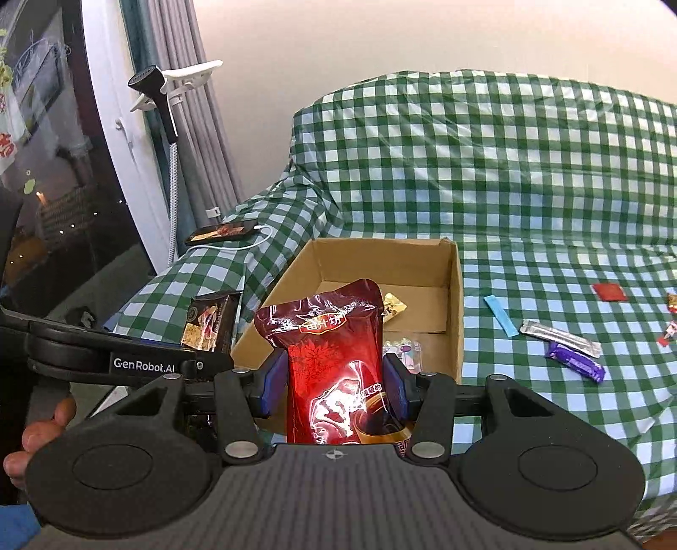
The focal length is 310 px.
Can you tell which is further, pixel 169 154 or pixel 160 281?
pixel 169 154

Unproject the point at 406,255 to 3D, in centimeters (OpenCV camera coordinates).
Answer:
(13.3, -5.1, 58.7)

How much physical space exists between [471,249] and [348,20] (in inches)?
31.04

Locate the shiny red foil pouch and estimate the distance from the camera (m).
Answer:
(337, 359), 0.144 m

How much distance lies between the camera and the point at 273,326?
15.7 cm

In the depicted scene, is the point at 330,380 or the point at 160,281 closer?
the point at 330,380

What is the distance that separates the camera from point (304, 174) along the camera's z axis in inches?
33.34

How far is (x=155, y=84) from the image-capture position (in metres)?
0.649

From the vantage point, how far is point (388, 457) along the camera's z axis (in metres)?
0.055

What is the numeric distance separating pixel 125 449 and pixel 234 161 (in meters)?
1.303

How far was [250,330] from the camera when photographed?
428 millimetres

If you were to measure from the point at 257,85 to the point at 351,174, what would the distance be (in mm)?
549

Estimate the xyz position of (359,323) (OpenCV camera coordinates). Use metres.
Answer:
(0.012, 0.020, 0.157)

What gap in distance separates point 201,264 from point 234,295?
1.223 ft

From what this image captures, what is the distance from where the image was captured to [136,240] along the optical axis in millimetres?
1156

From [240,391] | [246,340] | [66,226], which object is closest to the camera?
[240,391]

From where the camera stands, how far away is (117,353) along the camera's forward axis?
0.123m

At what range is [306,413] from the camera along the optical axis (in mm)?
127
